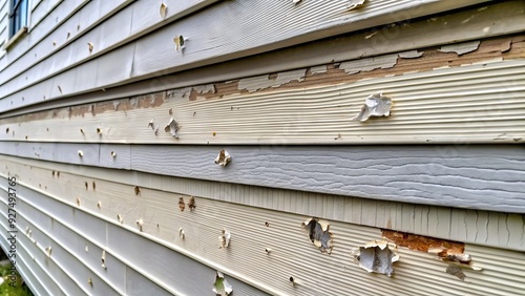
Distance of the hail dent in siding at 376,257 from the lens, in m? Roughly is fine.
0.49
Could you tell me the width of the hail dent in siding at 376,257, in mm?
43
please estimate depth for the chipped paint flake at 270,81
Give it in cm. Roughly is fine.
60
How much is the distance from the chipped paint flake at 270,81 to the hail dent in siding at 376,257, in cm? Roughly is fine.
24
